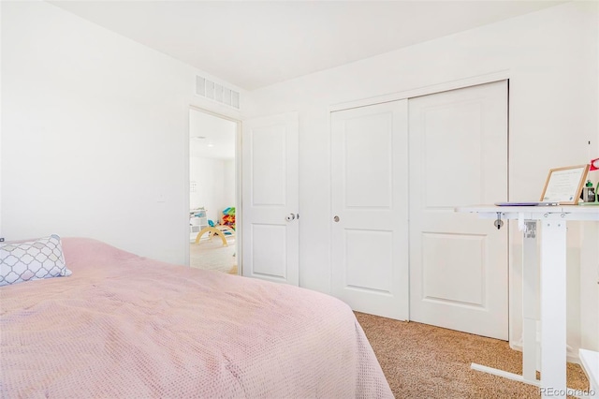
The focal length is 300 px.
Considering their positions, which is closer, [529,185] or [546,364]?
[546,364]

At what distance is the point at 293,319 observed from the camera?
103cm

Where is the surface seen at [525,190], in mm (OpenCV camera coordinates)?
(1636, -64, 2141)

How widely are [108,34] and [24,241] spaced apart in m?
1.69

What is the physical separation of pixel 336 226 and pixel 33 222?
7.83ft

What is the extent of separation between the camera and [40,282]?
1557 mm

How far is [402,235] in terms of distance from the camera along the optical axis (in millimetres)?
2645

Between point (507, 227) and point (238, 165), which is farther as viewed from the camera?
point (238, 165)

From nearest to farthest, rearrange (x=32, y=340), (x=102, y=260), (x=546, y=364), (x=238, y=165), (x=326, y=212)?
(x=32, y=340) → (x=546, y=364) → (x=102, y=260) → (x=326, y=212) → (x=238, y=165)

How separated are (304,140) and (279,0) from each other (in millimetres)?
1413

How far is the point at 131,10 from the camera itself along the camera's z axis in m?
2.12

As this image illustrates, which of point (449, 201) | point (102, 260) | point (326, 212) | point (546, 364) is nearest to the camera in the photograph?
point (546, 364)

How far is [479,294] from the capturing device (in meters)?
2.34

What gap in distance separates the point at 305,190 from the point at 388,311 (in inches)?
56.5

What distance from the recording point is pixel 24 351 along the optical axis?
2.63 ft

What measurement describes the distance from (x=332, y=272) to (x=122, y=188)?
2.08 meters

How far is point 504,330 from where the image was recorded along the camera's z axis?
2232mm

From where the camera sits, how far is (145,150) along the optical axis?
2600mm

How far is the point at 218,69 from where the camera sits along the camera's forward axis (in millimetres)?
3066

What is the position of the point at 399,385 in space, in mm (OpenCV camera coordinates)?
(560, 1045, 1663)

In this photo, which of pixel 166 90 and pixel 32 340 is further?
pixel 166 90

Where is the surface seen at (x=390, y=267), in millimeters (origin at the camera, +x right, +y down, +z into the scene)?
(838, 623, 2717)

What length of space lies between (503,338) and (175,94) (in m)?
3.47
